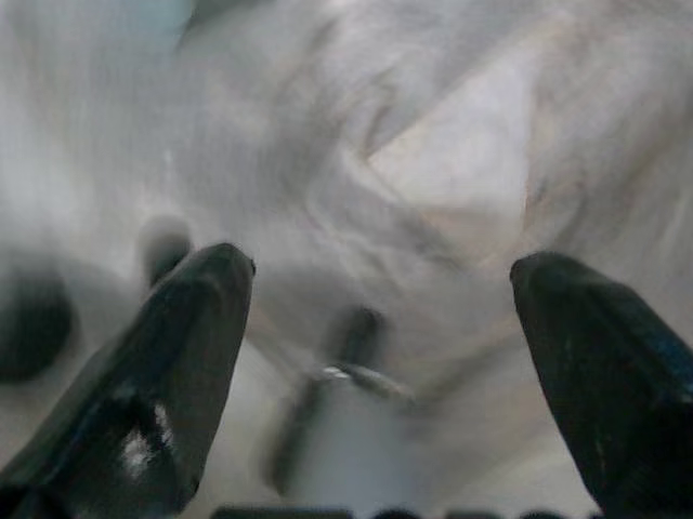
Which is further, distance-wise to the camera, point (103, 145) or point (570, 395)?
point (103, 145)

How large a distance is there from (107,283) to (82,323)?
72 mm

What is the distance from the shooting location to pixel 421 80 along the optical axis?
2.039 ft

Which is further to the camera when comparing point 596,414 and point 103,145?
point 103,145

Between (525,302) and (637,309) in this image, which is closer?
(637,309)

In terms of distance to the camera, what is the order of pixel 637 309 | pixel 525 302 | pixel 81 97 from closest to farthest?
pixel 637 309 → pixel 525 302 → pixel 81 97

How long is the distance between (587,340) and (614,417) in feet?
0.040

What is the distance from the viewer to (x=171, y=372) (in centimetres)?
6.3

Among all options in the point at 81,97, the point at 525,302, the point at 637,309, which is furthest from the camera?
the point at 81,97

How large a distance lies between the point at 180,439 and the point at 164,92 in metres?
0.644

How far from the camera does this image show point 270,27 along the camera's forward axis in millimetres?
608

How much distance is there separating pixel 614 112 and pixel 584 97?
0.168ft

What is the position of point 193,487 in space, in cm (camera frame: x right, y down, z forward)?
(-2.7, 4.0, 7.6)

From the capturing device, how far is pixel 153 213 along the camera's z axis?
2.063 ft

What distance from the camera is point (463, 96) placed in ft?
2.052

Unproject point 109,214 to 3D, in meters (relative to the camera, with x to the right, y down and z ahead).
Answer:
(-0.338, -0.058, 0.628)

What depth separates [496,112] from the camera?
0.630m

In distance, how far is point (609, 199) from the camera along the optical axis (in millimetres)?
649

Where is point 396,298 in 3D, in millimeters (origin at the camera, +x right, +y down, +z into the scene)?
(75, 65, 649)

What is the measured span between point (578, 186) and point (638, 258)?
146mm

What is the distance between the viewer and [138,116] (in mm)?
616

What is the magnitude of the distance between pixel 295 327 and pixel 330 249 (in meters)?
0.126

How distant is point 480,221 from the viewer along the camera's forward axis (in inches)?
25.32
